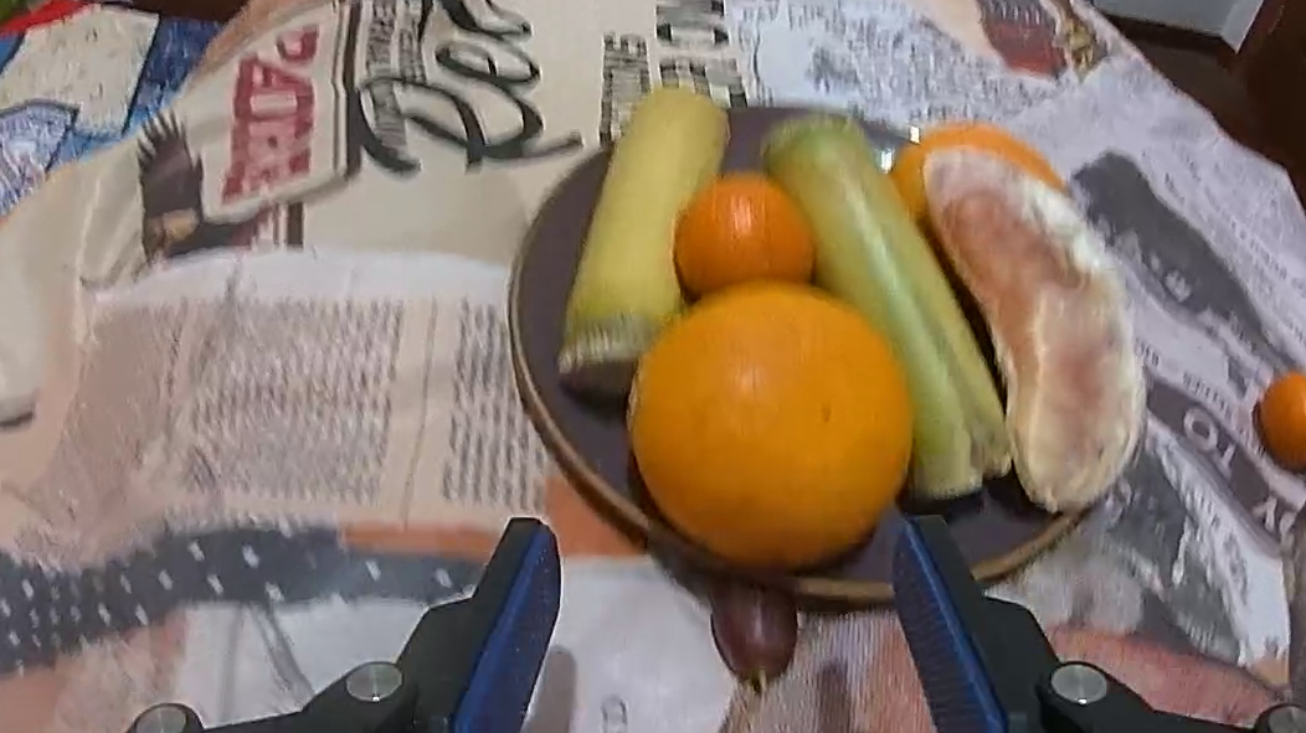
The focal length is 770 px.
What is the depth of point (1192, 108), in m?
0.422
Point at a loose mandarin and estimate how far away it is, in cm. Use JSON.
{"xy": [1297, 418], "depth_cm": 21.7}
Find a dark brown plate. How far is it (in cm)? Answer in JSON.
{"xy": [544, 337], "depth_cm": 20.6}
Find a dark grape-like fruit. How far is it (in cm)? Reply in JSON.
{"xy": [755, 635], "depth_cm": 16.4}
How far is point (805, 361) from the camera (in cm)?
15.7
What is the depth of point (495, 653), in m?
0.082
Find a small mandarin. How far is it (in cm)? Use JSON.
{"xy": [745, 232], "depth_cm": 18.7}
